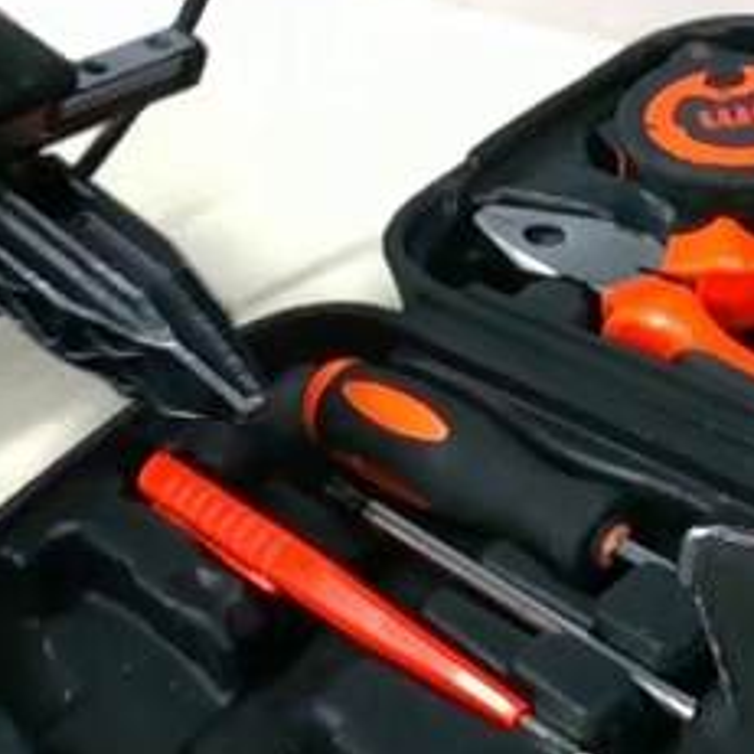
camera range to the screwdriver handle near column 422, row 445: 26 cm
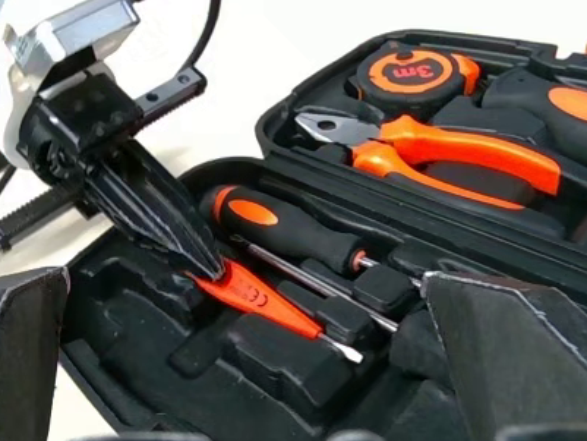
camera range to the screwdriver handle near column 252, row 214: 26 cm
